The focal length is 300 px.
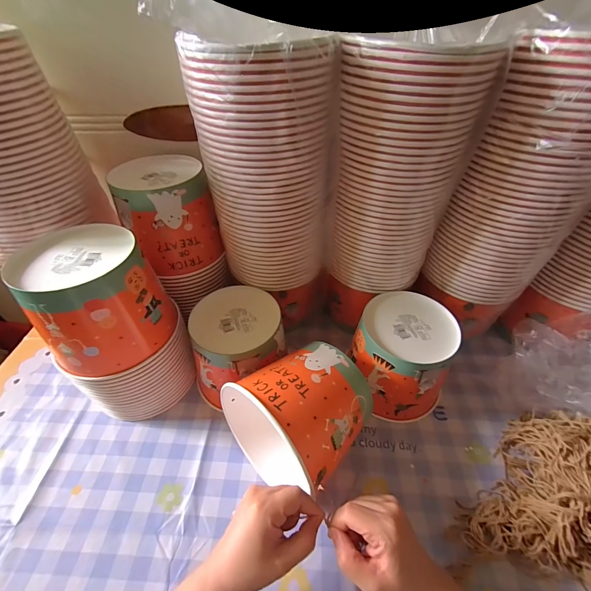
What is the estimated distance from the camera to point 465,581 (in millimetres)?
328

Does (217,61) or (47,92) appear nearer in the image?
(217,61)

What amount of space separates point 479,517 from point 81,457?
0.527 metres

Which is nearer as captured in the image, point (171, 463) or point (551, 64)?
point (551, 64)

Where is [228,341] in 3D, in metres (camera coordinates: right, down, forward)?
(-0.091, 0.062, 0.403)

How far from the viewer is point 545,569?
1.063 ft

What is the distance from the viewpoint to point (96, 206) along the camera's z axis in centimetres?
46.1

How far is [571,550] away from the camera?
322 millimetres

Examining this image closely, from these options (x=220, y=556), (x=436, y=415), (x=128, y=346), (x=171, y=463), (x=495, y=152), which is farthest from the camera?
(x=436, y=415)

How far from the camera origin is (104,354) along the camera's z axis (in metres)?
0.354

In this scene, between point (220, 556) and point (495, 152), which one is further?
point (495, 152)

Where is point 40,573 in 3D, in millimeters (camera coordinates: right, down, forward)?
(-285, 311, 331)

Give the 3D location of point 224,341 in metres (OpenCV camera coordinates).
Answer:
(-0.097, 0.062, 0.404)

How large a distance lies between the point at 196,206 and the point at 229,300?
14.5cm

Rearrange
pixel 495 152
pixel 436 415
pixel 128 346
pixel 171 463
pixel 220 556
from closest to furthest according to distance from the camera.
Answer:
pixel 220 556 < pixel 495 152 < pixel 128 346 < pixel 171 463 < pixel 436 415

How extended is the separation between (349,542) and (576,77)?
45.2 centimetres

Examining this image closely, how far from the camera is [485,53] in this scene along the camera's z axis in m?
0.260

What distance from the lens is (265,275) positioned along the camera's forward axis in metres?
0.452

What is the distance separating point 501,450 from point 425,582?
0.802 feet

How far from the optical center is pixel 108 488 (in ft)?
1.287

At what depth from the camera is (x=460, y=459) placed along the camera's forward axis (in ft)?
1.368

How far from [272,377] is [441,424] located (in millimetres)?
291

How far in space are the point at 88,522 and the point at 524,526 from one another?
519 mm
